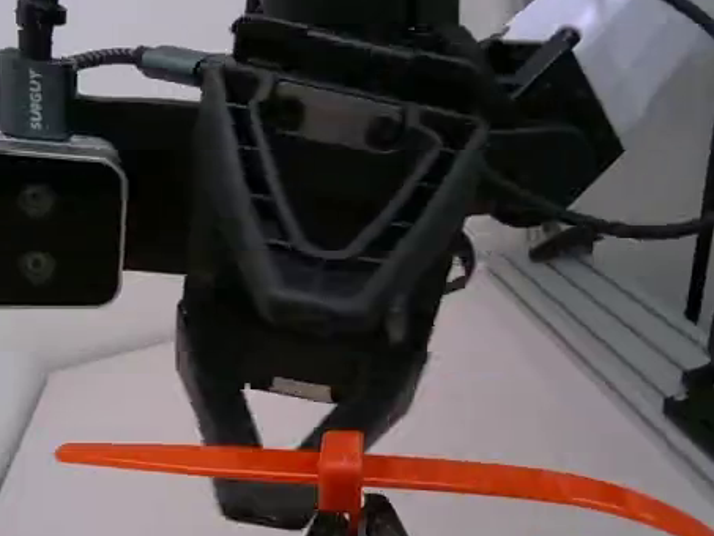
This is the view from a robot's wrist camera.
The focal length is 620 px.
I need to know: is the point at (x=635, y=169) over 200 cm from the camera? (Y/N) -> N
I need to know: is the point at (x=457, y=346) over 200 cm from the camera? (Y/N) -> N
I need to know: is the point at (x=290, y=286) over 20 cm from the camera? (Y/N) -> N
I need to know: is the point at (x=35, y=44) over 8.4 cm from the camera? (Y/N) -> Y
I need to know: is the point at (x=344, y=197) over 8 cm from the camera? (Y/N) -> Y
I need to know: is the point at (x=470, y=109) over 30 cm from the camera? (Y/N) -> N
